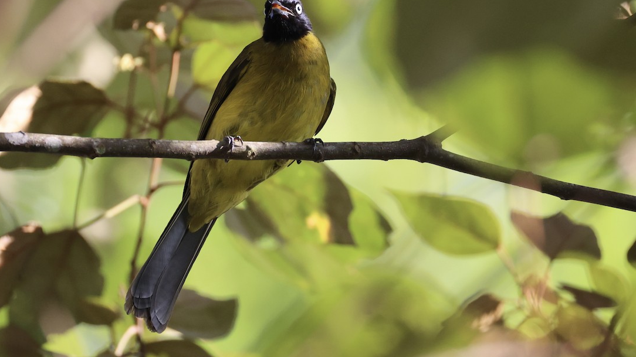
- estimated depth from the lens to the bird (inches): 18.7
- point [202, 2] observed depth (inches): 15.6
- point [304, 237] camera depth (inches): 15.9
